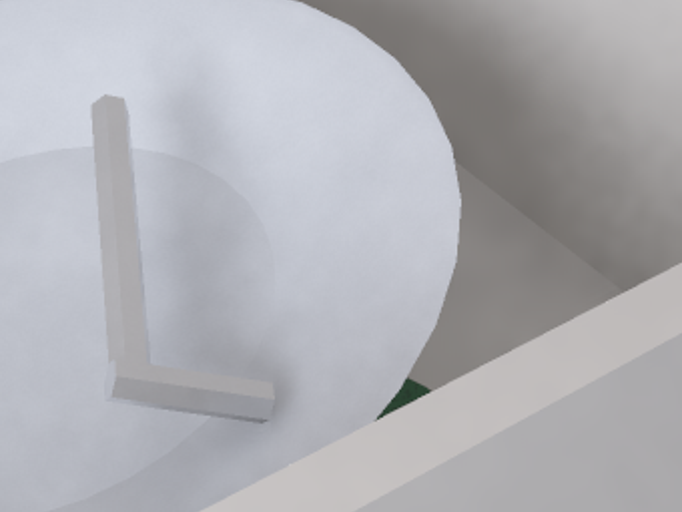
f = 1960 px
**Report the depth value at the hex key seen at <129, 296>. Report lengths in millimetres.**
379 mm

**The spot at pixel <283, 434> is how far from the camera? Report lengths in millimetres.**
371 mm

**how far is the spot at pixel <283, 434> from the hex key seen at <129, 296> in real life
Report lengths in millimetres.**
41 mm

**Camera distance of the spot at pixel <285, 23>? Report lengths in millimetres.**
455 mm

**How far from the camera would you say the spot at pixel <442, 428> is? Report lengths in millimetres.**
302 mm

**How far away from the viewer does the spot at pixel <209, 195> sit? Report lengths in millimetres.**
440 mm

